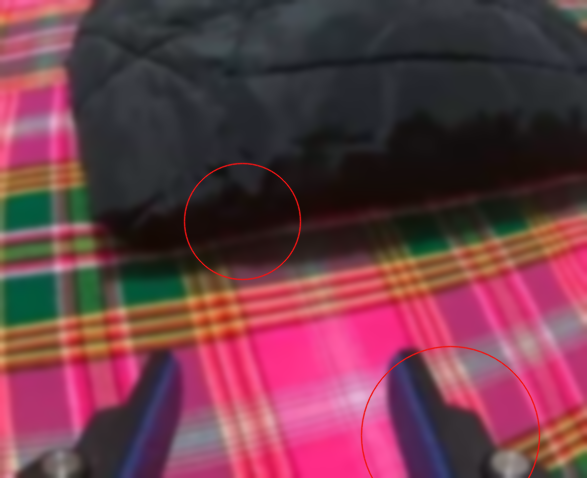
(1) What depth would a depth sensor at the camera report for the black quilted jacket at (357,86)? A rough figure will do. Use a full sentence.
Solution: The distance from the camera to the black quilted jacket at (357,86) comes out to 12 inches.
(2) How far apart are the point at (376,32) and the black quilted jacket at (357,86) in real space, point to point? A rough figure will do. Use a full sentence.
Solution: The estimated distance from the black quilted jacket at (357,86) to the point at (376,32) is 2 inches.
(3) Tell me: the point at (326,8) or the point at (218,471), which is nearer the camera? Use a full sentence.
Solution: Of the two, the point at (326,8) and the point at (218,471), the one nearest the camera is the point at (218,471).
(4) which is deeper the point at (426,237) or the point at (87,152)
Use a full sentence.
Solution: For the point at (426,237) versus the point at (87,152), the deeper object is the point at (426,237).
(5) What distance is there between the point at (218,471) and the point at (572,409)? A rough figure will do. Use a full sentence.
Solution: distance from the point at (218,471) to the point at (572,409) is roughly 9 inches
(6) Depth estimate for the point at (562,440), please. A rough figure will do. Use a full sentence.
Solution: The point at (562,440) has a depth from the camera of 11 inches.
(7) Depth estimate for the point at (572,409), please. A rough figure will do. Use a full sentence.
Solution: From the viewpoint of this photo, the point at (572,409) is 11 inches away.
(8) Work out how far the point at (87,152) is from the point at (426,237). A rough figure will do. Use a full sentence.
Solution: Measured in 3D, the distance from the point at (87,152) to the point at (426,237) is 9 inches.
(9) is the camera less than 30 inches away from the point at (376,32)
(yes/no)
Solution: Yes
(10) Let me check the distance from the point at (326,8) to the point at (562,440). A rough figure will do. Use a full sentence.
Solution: The segment joining the point at (326,8) and the point at (562,440) has a length of 13 inches.
